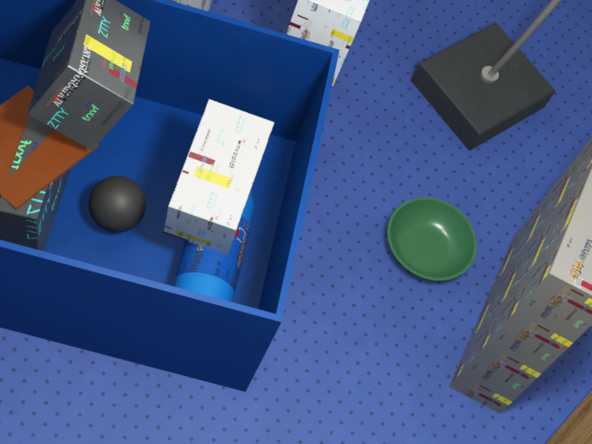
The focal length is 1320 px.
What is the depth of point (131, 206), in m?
1.286
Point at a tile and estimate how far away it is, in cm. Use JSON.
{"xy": [39, 161], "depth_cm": 123.6}
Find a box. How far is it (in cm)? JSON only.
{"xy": [90, 70], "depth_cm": 117.6}
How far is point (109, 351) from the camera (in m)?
1.255
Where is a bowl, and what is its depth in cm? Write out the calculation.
Position in the image: (431, 239)
Endpoints: (388, 239), (475, 239)
Size in the image = 475 - 388 = 87 px
Real size ≈ 9.5 cm
Distance = focal length · real size / size in the image = 1320 · 9.5 / 87 = 144.1 cm
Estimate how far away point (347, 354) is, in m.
1.321
